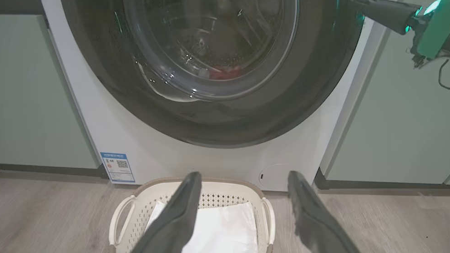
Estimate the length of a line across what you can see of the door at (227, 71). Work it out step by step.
Actual size ≈ 47.6 cm
Edge pixels: (93, 71), (343, 71)
Size in the image = 343 - 93 = 250 px
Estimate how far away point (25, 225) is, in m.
0.576
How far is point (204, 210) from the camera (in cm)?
59.0
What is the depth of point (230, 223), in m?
0.558
